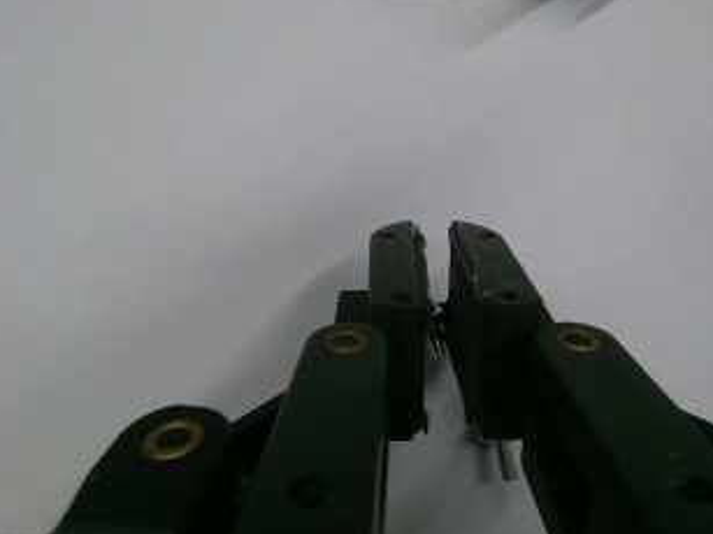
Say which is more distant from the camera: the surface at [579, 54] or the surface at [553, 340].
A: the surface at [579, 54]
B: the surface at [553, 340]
A: the surface at [579, 54]
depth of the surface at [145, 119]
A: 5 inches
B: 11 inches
A: 5 inches
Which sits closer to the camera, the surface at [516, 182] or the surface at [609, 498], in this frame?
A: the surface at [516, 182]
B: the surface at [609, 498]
B: the surface at [609, 498]
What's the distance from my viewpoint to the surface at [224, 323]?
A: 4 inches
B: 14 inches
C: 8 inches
A: 4 inches
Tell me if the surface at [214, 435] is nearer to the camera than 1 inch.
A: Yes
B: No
B: No
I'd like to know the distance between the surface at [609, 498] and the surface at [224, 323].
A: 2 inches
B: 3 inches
B: 3 inches
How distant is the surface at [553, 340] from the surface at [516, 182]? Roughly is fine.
3 inches
